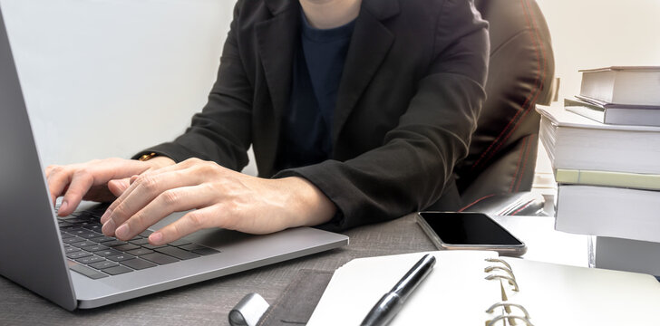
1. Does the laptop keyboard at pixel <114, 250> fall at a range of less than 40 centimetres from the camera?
No.
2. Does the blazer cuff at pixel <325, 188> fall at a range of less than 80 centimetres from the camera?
Yes.
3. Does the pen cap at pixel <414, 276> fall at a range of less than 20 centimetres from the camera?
No.
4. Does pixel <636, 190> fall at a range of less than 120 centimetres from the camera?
Yes.
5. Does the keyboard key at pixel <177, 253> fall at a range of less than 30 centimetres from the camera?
No.
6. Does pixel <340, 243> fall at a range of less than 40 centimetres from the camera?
No.
